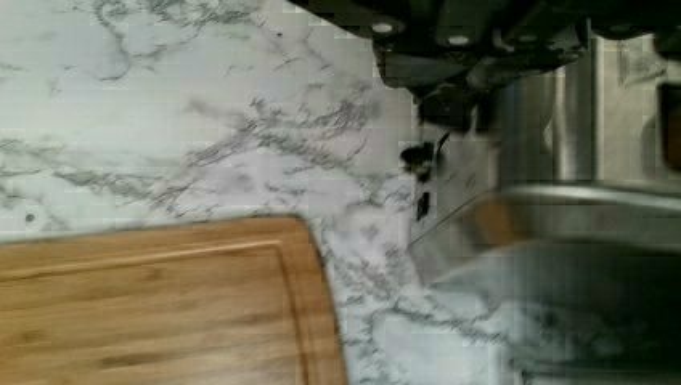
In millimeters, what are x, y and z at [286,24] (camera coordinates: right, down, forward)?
(-52, -137, 417)

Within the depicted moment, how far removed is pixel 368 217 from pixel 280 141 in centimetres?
9.0

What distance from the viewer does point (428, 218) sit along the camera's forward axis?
0.30 m

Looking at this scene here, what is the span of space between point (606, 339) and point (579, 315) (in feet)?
0.08

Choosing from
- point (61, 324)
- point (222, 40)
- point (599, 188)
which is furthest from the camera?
point (222, 40)

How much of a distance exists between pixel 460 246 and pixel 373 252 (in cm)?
11.8

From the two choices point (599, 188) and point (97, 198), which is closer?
point (599, 188)

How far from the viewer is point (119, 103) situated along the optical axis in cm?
38.4

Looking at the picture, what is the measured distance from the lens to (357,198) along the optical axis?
377mm

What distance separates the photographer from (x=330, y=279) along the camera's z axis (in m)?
0.36

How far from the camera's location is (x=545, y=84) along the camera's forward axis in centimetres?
20.9

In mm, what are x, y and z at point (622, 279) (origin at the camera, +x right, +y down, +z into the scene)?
(141, 48, 257)

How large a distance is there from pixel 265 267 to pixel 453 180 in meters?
0.15

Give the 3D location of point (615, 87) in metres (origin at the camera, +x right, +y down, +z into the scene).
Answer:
(0.109, -0.041, 0.203)

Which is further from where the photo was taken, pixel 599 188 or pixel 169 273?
pixel 169 273

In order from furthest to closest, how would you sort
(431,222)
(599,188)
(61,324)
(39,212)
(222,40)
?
(222,40) → (39,212) → (61,324) → (431,222) → (599,188)

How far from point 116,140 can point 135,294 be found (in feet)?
0.40

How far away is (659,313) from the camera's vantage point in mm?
357

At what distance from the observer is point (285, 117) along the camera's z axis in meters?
0.39

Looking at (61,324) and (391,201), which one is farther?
(391,201)

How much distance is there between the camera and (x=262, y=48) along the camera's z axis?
0.41 m

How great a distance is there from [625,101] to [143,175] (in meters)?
0.31

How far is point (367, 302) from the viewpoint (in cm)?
35.5
